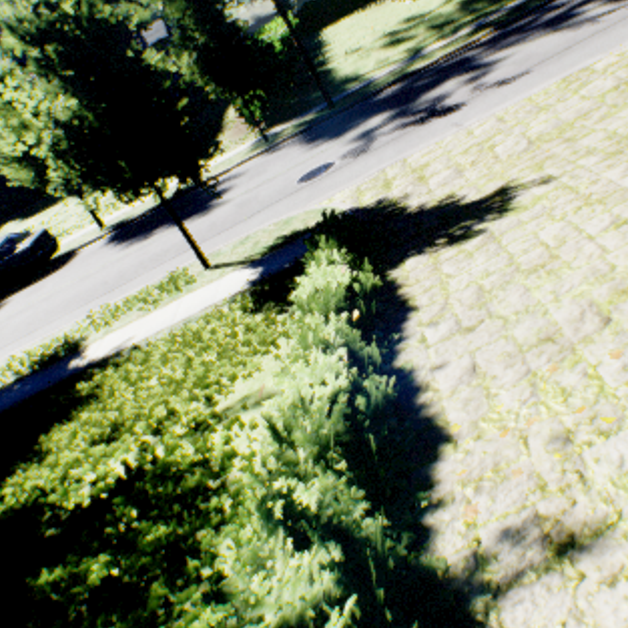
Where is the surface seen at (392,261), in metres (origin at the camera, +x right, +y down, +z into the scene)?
(1.10, -0.75, 8.78)

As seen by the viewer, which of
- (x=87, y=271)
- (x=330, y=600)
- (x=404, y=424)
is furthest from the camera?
(x=87, y=271)

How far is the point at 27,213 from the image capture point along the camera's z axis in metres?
37.2

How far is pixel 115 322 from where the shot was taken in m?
13.5

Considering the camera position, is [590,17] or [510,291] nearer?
[510,291]

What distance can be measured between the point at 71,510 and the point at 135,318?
6.87 metres

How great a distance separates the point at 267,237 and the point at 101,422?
213 inches

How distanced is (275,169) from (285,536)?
16.1 metres

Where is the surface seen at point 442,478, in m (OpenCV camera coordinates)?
(0.87, 1.07, 4.40)

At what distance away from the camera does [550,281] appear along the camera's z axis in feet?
19.4

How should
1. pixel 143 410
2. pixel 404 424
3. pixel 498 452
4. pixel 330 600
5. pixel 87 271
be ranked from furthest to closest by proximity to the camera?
pixel 87 271 > pixel 143 410 > pixel 404 424 > pixel 498 452 > pixel 330 600

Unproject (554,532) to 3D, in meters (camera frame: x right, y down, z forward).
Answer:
(1.30, 1.15, 3.53)

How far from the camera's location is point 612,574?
10.3 ft

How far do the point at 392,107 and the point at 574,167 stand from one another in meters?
10.7

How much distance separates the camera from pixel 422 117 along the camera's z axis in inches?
604

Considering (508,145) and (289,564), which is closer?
(289,564)

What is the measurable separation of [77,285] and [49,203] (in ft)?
66.7

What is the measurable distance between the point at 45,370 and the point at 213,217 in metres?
6.19

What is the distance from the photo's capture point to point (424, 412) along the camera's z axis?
519 centimetres

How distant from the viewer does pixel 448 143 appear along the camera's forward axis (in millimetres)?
12496

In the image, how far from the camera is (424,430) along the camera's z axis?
4979mm

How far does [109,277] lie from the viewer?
57.8 feet

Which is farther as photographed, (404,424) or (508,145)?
(508,145)
